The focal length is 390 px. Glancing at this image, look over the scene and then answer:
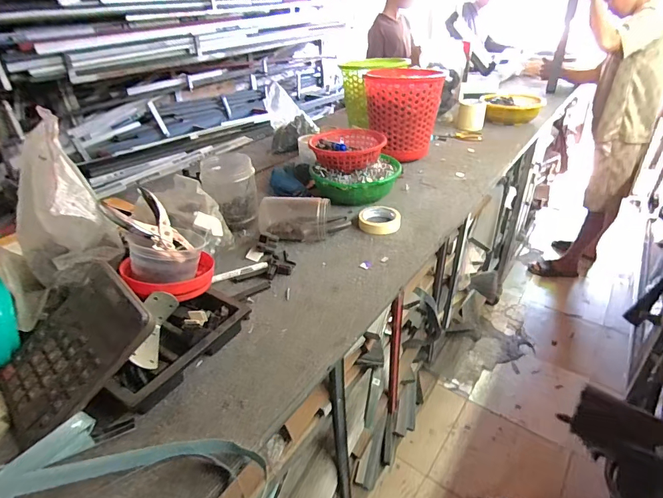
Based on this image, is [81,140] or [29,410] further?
[81,140]

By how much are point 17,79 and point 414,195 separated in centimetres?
197.1

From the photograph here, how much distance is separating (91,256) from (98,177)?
1.515m

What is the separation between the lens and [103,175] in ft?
6.479

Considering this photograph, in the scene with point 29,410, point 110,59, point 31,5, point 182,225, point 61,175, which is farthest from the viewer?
point 110,59

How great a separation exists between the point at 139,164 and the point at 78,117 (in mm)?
627

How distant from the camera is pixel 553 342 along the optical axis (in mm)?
2182

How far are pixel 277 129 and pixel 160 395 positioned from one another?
1.141 meters

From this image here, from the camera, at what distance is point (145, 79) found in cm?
249.3

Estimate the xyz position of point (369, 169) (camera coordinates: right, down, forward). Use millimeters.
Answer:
(99, -204, 1000)

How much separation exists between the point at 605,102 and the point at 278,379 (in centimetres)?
258.4

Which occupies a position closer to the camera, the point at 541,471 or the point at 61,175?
the point at 61,175

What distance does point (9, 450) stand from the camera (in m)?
0.475

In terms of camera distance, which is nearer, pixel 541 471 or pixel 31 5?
pixel 541 471

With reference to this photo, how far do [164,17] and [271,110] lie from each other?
1.328 meters

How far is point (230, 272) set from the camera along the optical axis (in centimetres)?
75.9

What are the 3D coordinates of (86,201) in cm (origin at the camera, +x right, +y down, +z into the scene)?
(-38.0, -7.3, 60.3)

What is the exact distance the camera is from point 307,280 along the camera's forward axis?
0.743 meters

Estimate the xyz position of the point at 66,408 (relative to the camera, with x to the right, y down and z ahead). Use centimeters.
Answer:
(-32.8, 19.7, 48.0)

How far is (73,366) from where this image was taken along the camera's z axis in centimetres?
50.7

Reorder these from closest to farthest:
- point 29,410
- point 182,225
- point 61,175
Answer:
point 29,410, point 61,175, point 182,225

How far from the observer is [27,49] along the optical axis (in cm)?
180.8

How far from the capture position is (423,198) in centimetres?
105.0
